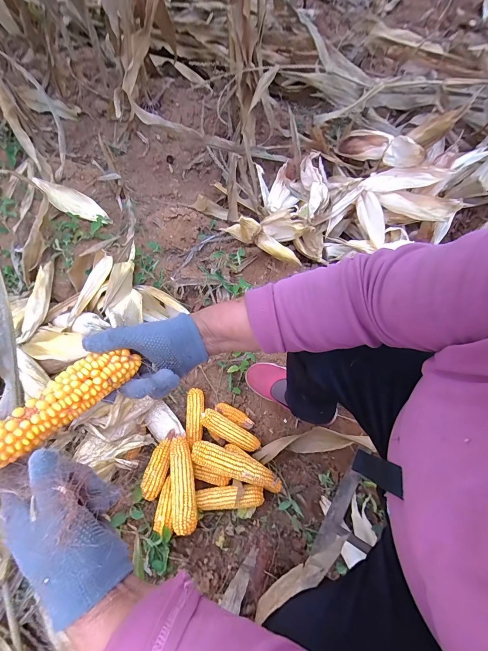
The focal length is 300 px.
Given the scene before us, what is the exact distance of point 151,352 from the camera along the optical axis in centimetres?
32.9

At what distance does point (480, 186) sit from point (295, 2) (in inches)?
69.85

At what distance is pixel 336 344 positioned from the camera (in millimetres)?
366

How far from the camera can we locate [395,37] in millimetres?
1083

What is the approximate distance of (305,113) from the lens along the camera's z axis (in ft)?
4.184

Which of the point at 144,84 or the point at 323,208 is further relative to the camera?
the point at 144,84

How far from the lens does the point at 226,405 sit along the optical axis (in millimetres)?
777

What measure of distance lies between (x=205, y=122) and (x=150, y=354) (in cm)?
134.2

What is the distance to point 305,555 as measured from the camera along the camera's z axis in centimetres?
65.7

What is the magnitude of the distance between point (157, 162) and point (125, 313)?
92.7cm

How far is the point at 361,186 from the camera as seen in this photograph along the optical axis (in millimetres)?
879

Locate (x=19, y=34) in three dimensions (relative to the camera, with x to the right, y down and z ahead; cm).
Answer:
(-121.2, -157.4, 161.0)

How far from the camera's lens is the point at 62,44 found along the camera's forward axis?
1.510m

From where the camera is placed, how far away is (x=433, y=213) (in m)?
0.830

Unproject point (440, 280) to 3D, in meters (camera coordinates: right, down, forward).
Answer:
(0.171, -0.039, 0.259)

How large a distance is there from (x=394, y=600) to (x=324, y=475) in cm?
42.9

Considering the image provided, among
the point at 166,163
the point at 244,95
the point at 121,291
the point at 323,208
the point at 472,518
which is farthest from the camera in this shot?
the point at 166,163

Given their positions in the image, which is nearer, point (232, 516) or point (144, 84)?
point (232, 516)

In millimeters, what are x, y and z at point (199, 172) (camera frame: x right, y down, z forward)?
(-194, -665, 1292)

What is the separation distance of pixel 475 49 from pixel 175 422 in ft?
5.502

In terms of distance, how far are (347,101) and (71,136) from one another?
4.236 feet

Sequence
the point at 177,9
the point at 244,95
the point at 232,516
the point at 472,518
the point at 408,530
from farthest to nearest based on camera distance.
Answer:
the point at 177,9 → the point at 244,95 → the point at 232,516 → the point at 408,530 → the point at 472,518
